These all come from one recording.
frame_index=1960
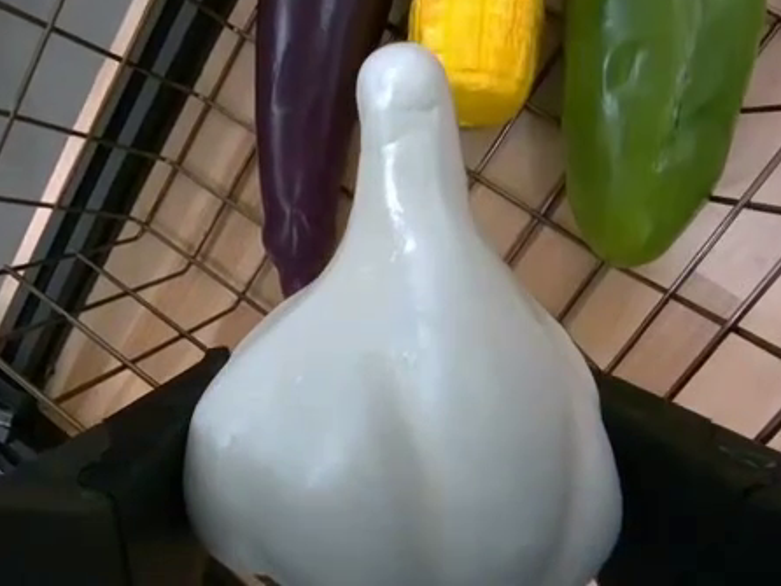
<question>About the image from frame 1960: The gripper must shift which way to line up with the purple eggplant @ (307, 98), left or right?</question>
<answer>It's left for the purple eggplant @ (307, 98).</answer>
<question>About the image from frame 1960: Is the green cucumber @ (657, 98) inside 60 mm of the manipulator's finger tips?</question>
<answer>no</answer>
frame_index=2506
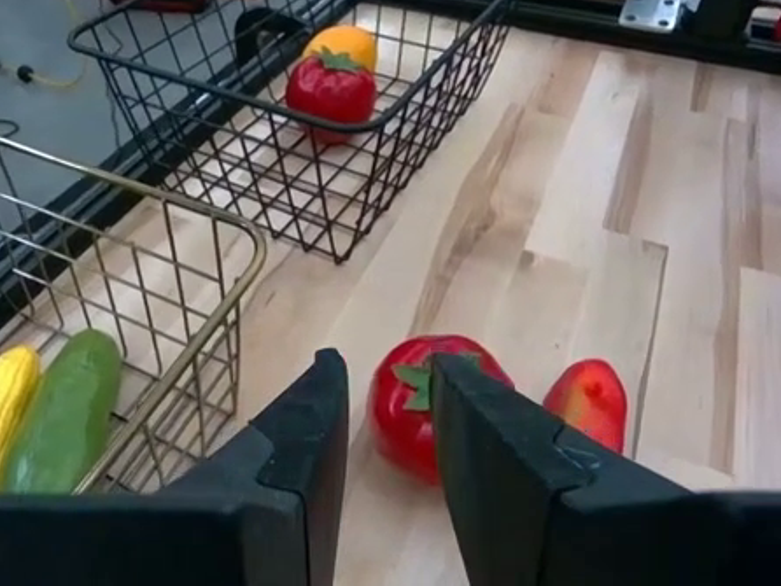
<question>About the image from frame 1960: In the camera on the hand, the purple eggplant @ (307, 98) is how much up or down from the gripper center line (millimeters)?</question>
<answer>Should be 47 mm up.</answer>
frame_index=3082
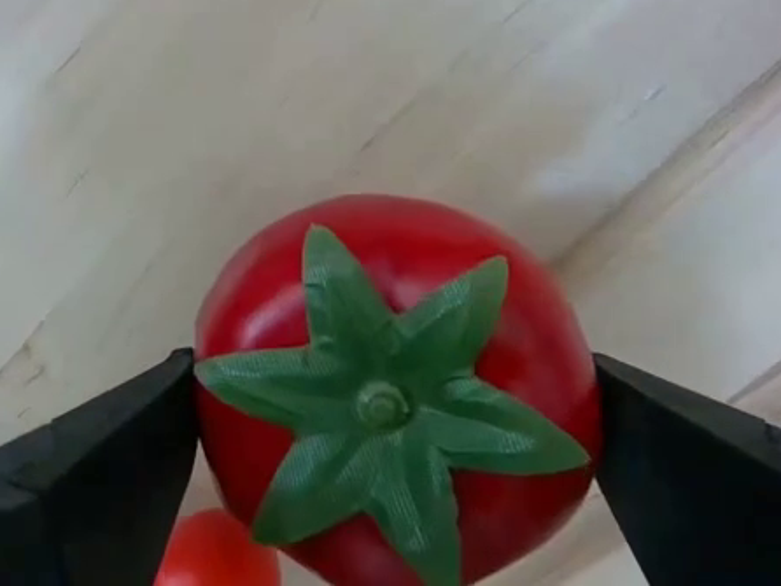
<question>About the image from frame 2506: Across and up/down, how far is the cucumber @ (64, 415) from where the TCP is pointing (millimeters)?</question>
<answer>Move the gripper 137 mm left and 94 mm down.</answer>
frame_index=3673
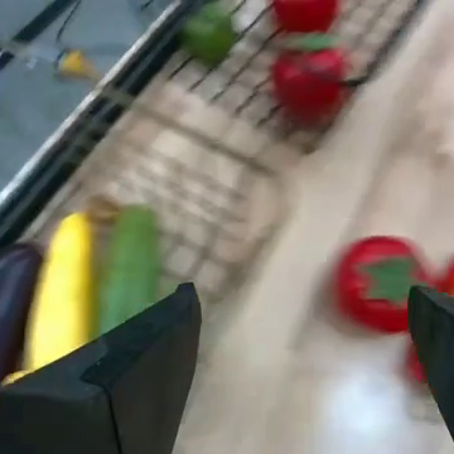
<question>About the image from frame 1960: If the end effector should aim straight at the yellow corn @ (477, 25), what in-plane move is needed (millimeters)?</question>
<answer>Needs 27 mm right and 67 mm up to point at the yellow corn @ (477, 25).</answer>
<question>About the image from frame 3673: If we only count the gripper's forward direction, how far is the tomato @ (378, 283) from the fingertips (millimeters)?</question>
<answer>Around 137 mm to go.</answer>
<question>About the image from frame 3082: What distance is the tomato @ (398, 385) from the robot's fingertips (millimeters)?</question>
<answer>I'd put it at 35 mm.</answer>
